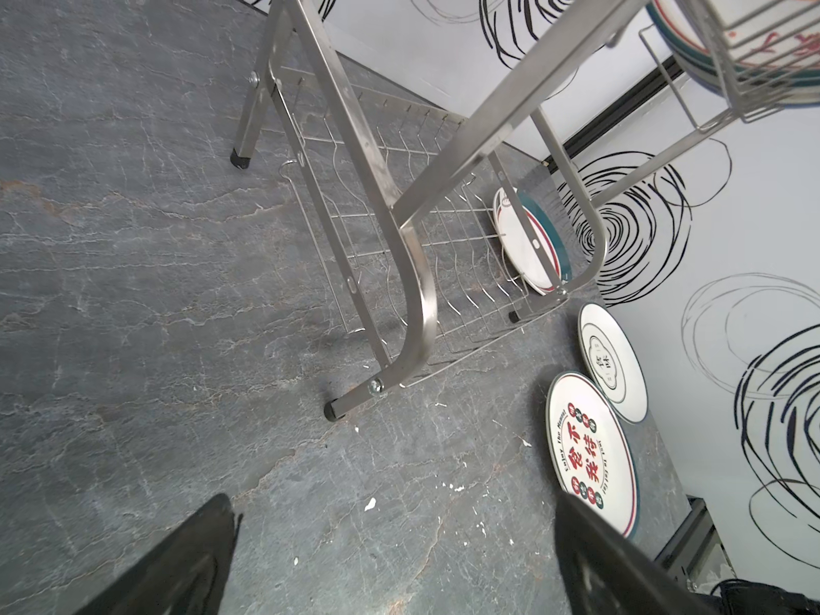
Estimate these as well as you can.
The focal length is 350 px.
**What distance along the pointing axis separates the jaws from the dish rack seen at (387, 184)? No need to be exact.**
around 13 centimeters

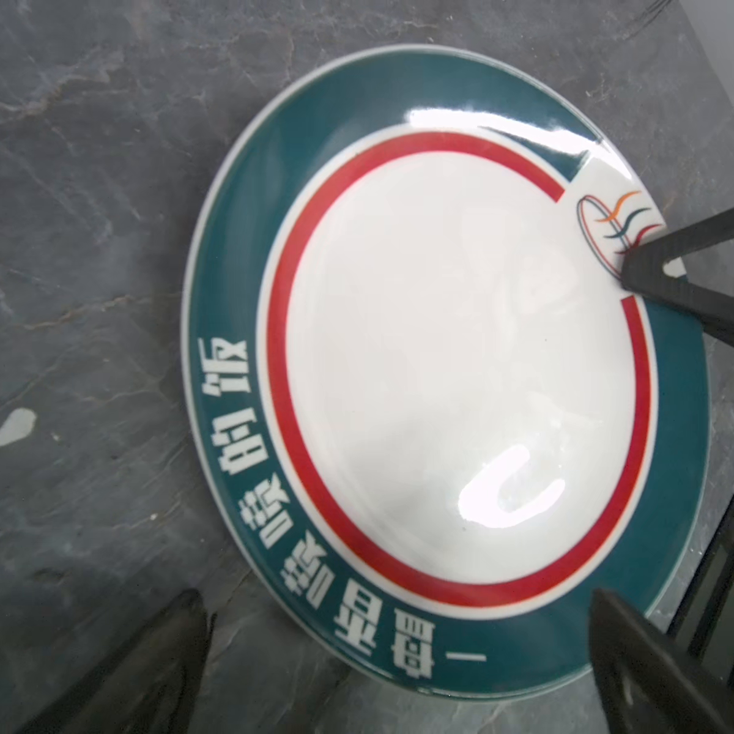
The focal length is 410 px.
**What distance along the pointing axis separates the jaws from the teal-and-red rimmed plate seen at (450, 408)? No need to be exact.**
around 6 centimeters

